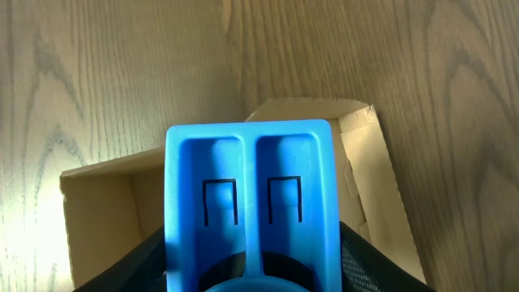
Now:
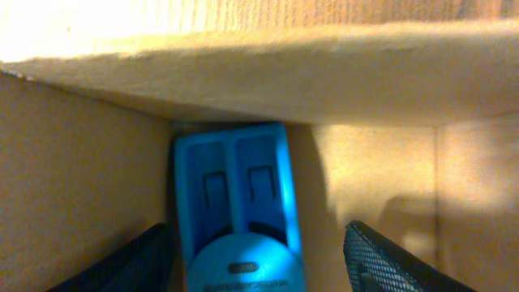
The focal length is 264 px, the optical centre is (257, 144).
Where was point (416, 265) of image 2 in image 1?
on the gripper
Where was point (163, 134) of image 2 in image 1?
[118, 182]
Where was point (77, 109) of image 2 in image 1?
[83, 181]
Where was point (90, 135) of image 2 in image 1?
[89, 189]
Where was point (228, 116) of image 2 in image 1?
[142, 168]
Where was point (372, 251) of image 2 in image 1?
on the gripper
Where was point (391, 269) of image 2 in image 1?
on the gripper
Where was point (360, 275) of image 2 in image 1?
on the gripper
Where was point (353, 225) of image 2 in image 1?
on the gripper
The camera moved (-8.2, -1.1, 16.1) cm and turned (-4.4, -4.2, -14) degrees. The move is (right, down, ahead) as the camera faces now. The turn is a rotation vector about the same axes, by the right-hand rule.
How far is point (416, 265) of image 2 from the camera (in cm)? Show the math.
Match in image 1: it moves with the camera, so can't triangulate
Depth ≈ 6.5 cm
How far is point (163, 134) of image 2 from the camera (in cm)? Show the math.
Match in image 1: (118, 182)
Lens distortion: small
Without the rotation = (118, 182) rotated by (4.4, 4.2, 14) degrees = (140, 130)
Parallax in x = 140 - 163 = -23 px
Pixels from centre = 140 - 257 = -117 px
Depth = (focal length * move right - pixels from centre * move ahead) / parallax = (264 * (-8.2) - (-117) * 16.1) / (-23) = (-2164.8 - (-1883.7)) / (-23) = -281.1 / (-23) = 12.2 cm
